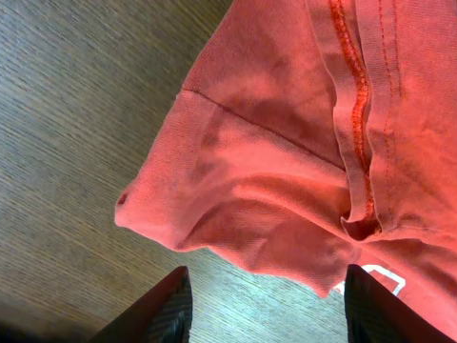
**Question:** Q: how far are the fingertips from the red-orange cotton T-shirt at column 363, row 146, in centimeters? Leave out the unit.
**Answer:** 9.2

